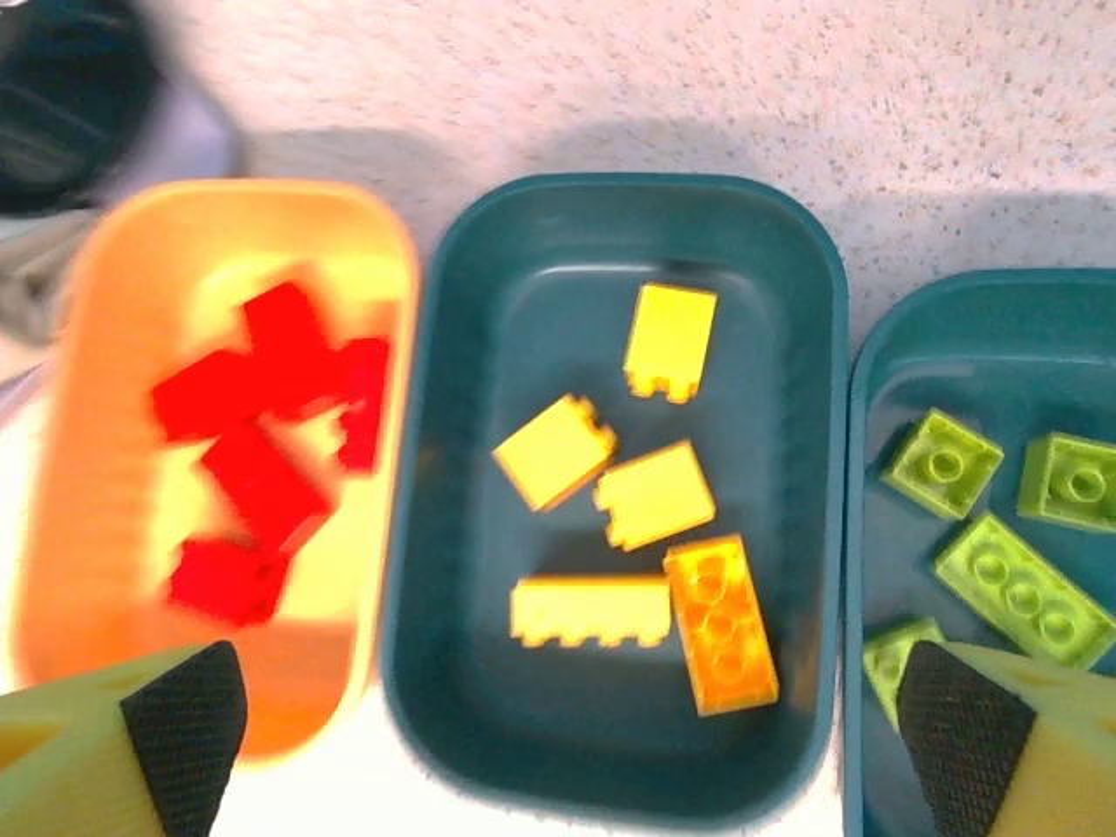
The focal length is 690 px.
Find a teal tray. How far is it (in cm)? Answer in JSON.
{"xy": [586, 731], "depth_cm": 29.5}
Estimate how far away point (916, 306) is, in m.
0.247
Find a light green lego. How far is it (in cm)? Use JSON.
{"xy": [989, 567], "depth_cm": 27.6}
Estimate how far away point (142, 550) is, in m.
0.338
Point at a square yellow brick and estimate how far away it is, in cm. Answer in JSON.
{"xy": [560, 449], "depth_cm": 28.9}
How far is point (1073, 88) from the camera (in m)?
0.315
